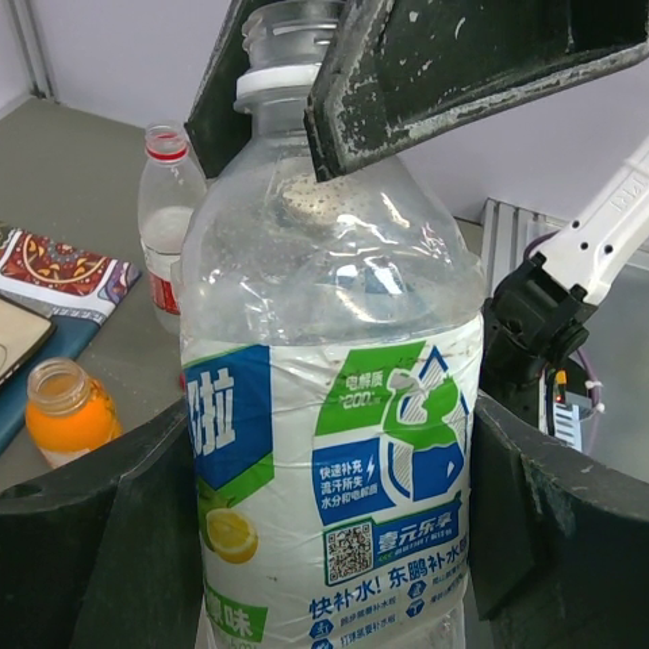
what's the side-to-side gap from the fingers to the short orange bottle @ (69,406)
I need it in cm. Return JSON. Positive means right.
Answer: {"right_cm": -19.6}
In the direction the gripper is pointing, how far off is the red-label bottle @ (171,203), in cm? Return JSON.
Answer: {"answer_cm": 27.1}
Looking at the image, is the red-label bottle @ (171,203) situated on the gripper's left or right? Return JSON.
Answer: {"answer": "left"}
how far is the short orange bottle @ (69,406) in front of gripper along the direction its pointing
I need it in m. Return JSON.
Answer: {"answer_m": 0.118}
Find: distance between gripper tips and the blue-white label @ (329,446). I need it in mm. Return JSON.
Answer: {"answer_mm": 60}
